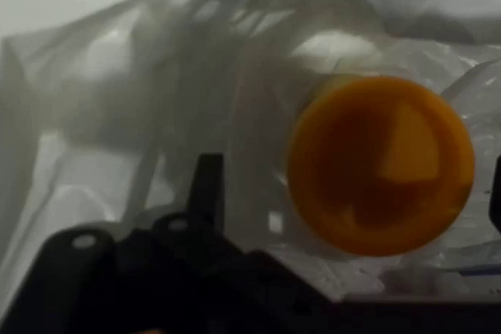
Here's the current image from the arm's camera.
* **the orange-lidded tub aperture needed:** 5.0 cm.
